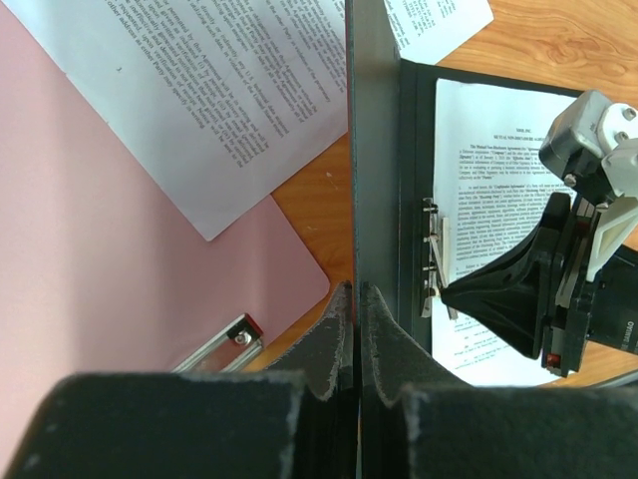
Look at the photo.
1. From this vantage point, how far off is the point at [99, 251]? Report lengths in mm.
The camera is 253 mm from the point at [99, 251].
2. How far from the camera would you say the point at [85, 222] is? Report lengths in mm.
The depth is 249 mm.
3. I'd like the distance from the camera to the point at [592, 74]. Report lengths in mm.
That's 412 mm.
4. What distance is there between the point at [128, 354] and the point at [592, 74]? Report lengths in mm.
I'd say 481 mm.
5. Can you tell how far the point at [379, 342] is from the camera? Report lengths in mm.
It's 93 mm away.
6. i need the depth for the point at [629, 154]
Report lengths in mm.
Somewhere near 155 mm.
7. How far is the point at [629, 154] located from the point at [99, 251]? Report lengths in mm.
approx 265 mm
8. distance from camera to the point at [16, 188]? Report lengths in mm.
Looks like 234 mm.
